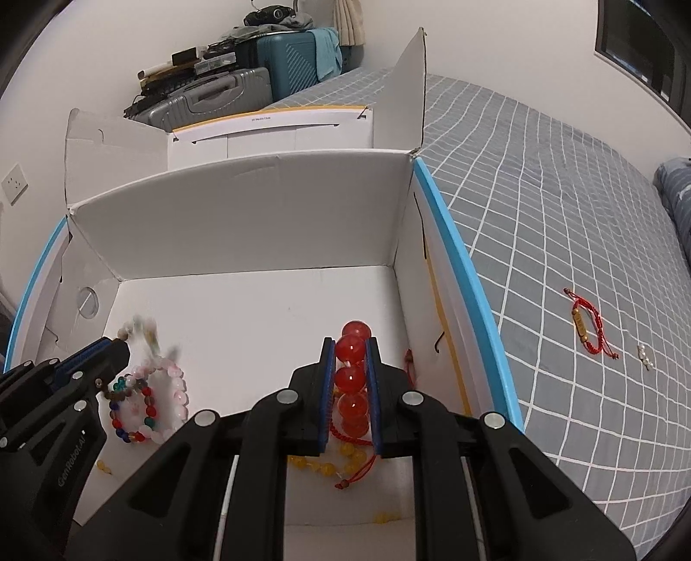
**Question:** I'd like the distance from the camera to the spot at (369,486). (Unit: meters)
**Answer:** 0.143 m

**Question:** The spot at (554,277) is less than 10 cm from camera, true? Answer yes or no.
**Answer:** no

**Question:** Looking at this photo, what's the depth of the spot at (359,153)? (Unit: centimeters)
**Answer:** 16.1 cm

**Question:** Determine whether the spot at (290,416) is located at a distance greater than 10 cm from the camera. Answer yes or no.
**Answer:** no

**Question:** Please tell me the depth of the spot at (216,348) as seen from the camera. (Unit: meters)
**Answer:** 0.200 m

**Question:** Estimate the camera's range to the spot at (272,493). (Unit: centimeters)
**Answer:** 4.0 cm

